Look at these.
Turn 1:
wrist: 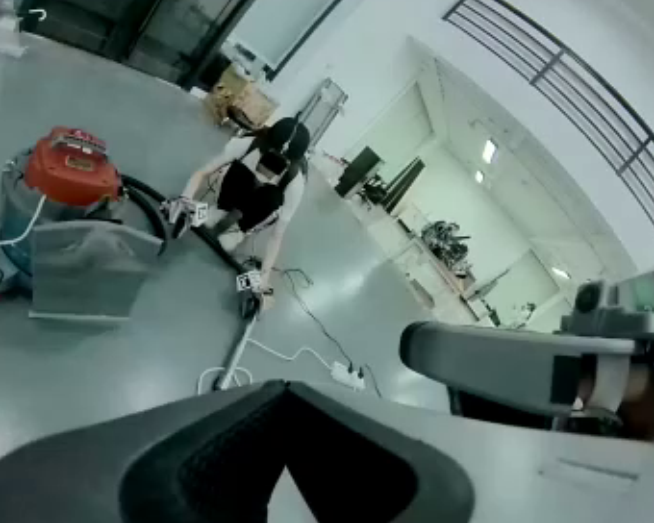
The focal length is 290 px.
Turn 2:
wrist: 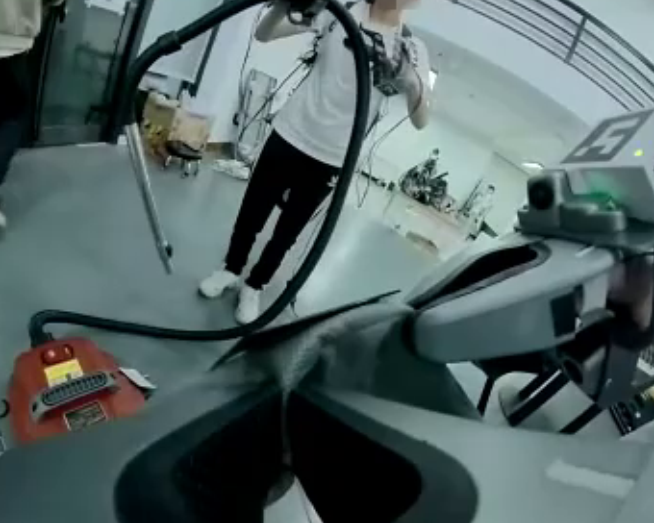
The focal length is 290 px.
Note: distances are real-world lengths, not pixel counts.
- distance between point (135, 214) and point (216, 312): 0.95 metres
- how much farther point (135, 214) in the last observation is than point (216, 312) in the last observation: 0.32 metres
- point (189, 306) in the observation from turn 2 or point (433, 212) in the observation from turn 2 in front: Point (189, 306) in the observation from turn 2
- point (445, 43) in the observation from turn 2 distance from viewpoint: 3.07 metres
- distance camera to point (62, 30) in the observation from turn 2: 1.13 metres
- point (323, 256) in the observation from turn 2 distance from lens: 2.32 metres
